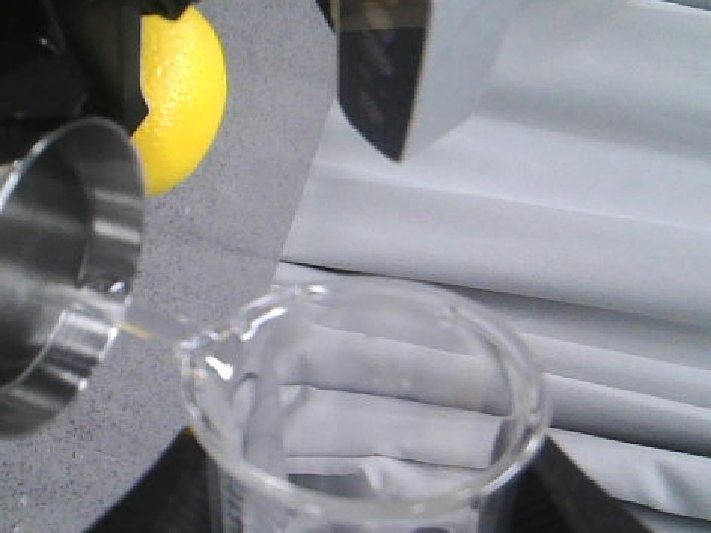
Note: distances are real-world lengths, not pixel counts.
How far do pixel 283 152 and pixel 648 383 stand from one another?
1.138 ft

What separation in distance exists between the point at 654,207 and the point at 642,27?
168mm

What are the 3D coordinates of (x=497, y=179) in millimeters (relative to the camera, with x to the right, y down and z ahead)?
(133, -81, 691)

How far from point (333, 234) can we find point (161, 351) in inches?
9.32

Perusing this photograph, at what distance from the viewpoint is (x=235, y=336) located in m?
0.123

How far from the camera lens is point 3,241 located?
0.114 metres

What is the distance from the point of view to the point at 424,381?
130mm

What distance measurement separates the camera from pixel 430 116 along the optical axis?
0.460ft

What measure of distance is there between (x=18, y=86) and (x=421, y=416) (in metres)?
0.091

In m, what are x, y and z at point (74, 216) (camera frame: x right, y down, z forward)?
(-0.045, -0.008, 0.120)

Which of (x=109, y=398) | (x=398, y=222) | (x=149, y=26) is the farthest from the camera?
(x=398, y=222)

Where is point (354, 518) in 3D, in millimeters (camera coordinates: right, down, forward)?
(0, 28, 82)

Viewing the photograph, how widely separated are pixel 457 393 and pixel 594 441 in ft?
1.565

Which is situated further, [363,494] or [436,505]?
[363,494]

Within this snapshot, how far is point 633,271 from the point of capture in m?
0.620

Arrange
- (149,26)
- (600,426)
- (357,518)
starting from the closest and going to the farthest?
(357,518) < (149,26) < (600,426)

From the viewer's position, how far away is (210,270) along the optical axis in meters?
0.527

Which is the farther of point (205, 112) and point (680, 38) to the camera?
point (680, 38)

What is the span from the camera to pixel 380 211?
67.5 centimetres

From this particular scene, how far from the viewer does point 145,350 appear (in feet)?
1.506

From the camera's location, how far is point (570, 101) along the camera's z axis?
0.703 metres

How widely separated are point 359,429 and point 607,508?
4.9 centimetres

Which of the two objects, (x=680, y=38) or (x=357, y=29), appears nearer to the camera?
(x=357, y=29)
